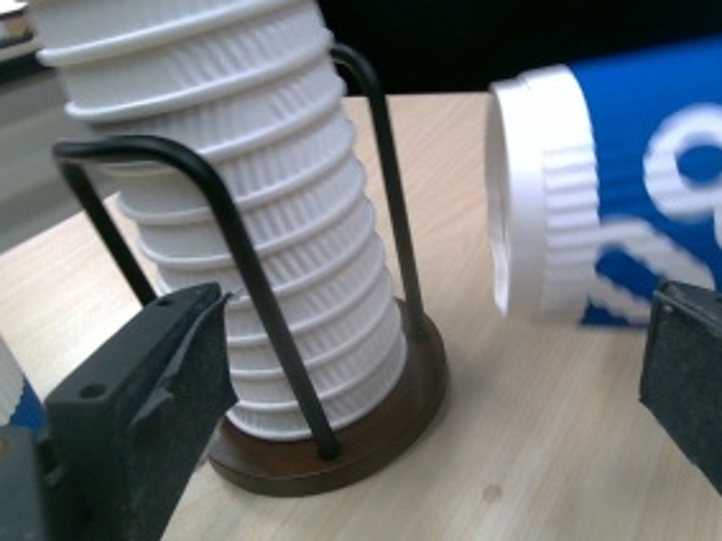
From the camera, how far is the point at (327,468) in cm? 18.7 cm
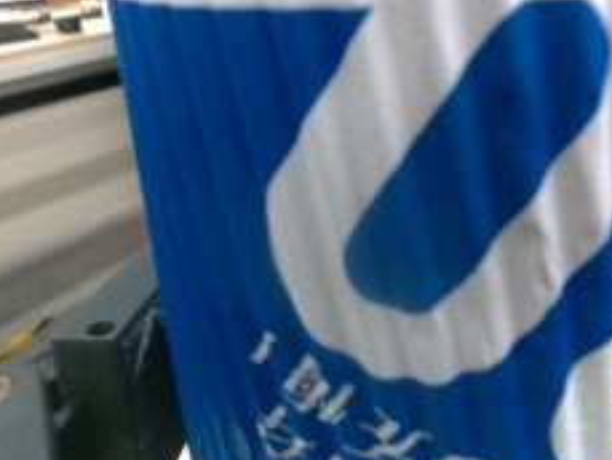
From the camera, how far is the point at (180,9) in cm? 4.8 cm
